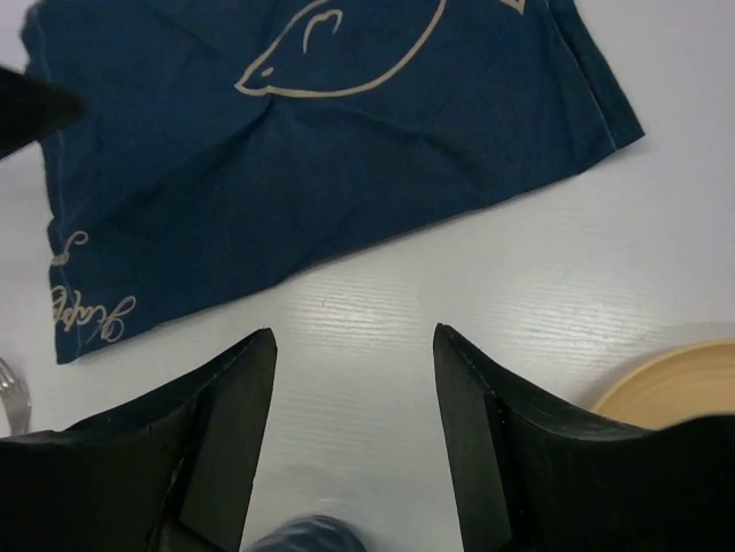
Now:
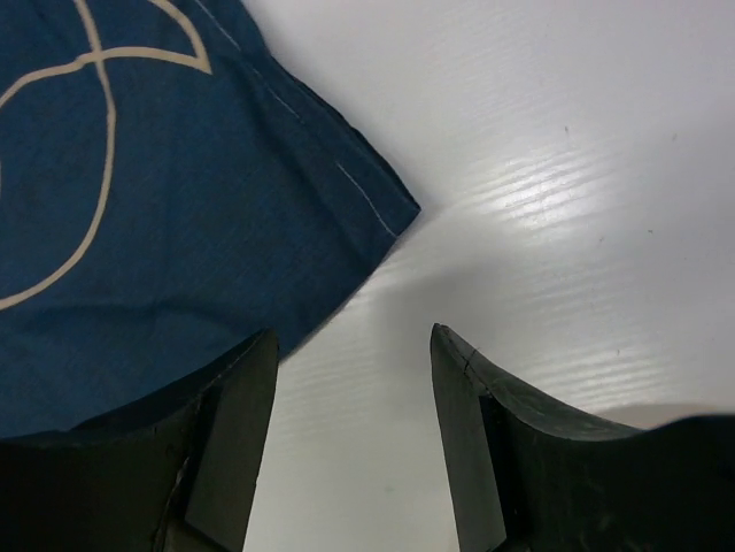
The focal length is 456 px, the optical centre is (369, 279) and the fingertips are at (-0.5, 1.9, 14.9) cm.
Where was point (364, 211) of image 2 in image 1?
[595, 129]
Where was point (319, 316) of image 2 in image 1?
[536, 184]
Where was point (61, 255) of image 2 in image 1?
[360, 79]
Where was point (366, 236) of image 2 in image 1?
[588, 148]
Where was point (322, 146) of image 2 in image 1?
[583, 78]
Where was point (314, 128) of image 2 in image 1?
[582, 63]
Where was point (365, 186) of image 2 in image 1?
[606, 112]
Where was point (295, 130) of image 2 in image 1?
[570, 62]
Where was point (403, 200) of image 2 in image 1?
[633, 124]
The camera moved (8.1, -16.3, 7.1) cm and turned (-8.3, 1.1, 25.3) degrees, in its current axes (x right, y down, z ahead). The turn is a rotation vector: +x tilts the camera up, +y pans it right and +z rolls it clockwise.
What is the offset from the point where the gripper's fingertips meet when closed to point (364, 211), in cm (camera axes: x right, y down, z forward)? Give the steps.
Same point in image 1: (595, 129)
Lens distortion: small
With the camera's turn undone = (595, 129) rotated by (8.3, -1.1, -25.3) degrees = (495, -34)
Shift in y = -34 - 211 = -245 px
Pixels from centre = -34 - 279 = -313 px
Depth = (focal length * move down - pixels from centre * move ahead) / shift = (456 * (-16.3) - (-313) * 7.1) / (-245) = (-7432.8 - (-2222.3)) / (-245) = -5210.5 / (-245) = 21.3 cm
Right of the camera = (x - centre x) * depth / focal length = (364 - 369) * 21.3 / 456 = -0.2 cm
Down from the camera = (y - centre y) * depth / focal length = (211 - 279) * 21.3 / 456 = -3.2 cm
Offset = (right, down, depth) - fingertips = (-0.2, -3.2, 21.3) - (-0.5, 1.9, 14.9) = (0.3, -5.1, 6.4) cm
Would the fingertips close on that exact spot? no
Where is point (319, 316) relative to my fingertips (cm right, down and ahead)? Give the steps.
Same point in image 1: (536, 184)
Lens distortion: small
With the camera's turn undone = (536, 184) rotated by (8.3, -1.1, -25.3) degrees = (461, 51)
Shift in y = 51 - 316 = -265 px
Pixels from centre = 51 - 279 = -228 px
Depth = (focal length * move down - pixels from centre * move ahead) / shift = (456 * (-16.3) - (-228) * 7.1) / (-265) = (-7432.8 - (-1618.8)) / (-265) = -5814 / (-265) = 21.9 cm
Right of the camera = (x - centre x) * depth / focal length = (319 - 369) * 21.9 / 456 = -2.4 cm
Down from the camera = (y - centre y) * depth / focal length = (316 - 279) * 21.9 / 456 = 1.8 cm
Offset = (right, down, depth) - fingertips = (-2.4, 1.8, 21.9) - (-0.5, 1.9, 14.9) = (-1.9, -0.1, 7.0) cm
Would the fingertips close on that exact spot? no
